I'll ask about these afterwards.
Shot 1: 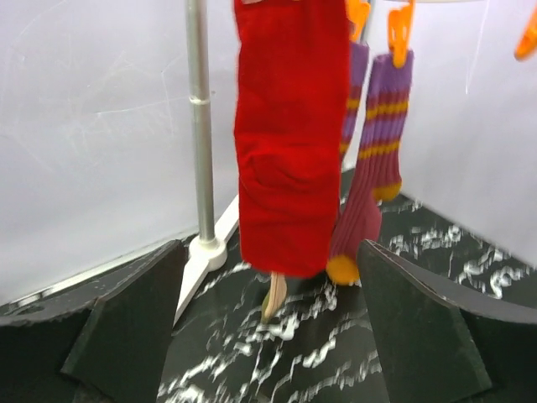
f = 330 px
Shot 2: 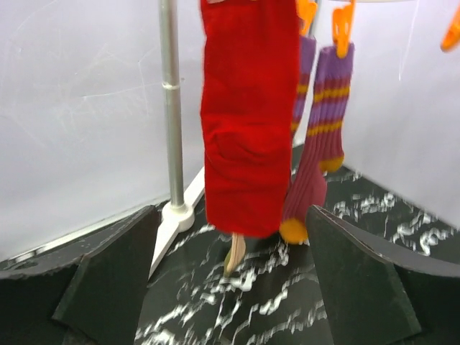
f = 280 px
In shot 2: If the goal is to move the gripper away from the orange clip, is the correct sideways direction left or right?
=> Left.
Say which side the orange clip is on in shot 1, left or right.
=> Right.
